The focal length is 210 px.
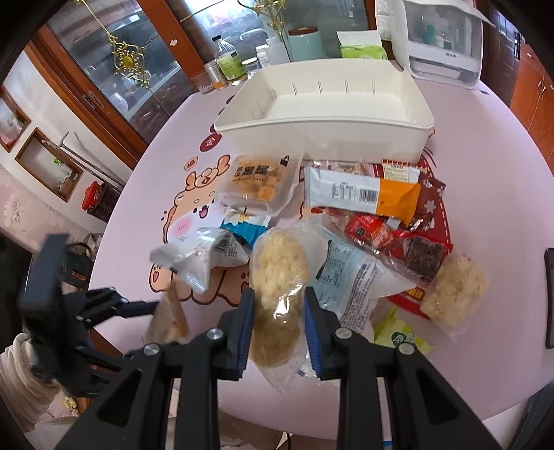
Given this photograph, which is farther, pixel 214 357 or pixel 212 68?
pixel 212 68

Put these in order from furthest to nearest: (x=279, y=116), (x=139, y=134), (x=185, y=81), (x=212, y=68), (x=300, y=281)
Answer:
1. (x=185, y=81)
2. (x=139, y=134)
3. (x=212, y=68)
4. (x=279, y=116)
5. (x=300, y=281)

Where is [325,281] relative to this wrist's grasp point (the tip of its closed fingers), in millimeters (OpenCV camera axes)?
(46, 6, 74)

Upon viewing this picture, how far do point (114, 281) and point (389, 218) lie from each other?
50.2 centimetres

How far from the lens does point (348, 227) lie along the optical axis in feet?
0.723

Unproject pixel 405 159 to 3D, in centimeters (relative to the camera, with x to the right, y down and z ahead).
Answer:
(17.6, -10.8, 23.7)

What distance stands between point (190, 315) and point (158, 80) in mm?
1942

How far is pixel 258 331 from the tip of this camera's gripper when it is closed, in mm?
26

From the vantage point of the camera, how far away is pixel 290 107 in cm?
39.1

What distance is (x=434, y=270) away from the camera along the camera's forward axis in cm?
17.8

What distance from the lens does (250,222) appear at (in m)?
0.263

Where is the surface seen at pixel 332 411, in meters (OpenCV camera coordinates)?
(0.058, 0.184, 0.163)

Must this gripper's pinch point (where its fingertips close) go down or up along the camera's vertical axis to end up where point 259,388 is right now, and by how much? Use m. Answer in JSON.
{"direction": "down", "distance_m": 0.133}

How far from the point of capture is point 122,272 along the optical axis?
1.128ft

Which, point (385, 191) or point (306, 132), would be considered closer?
point (385, 191)

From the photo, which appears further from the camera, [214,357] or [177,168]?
[177,168]

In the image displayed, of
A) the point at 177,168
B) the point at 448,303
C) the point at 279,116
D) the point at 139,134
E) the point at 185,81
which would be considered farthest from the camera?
the point at 185,81

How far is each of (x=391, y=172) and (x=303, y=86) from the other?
0.304 metres

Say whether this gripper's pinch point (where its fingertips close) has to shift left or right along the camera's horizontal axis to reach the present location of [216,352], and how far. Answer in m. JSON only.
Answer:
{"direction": "left", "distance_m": 0.025}

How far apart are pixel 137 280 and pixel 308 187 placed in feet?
1.089

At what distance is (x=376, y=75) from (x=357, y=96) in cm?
6.8

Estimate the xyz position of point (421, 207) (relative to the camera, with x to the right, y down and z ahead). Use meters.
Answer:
(0.164, -0.036, 0.201)

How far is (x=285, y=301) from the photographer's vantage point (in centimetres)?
11.2

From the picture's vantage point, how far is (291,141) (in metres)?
0.276

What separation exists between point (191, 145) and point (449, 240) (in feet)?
1.763

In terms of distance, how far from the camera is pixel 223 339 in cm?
7.6

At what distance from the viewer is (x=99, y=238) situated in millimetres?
1158
